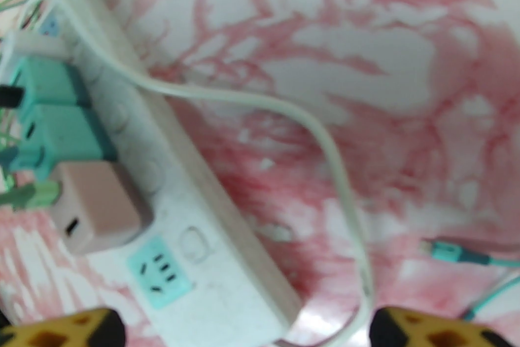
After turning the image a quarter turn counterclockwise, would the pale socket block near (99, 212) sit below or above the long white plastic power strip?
below
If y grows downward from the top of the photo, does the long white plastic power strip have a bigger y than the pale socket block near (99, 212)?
yes
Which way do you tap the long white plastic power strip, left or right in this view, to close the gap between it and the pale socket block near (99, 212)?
left
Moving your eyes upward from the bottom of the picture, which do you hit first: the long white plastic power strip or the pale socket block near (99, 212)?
the long white plastic power strip
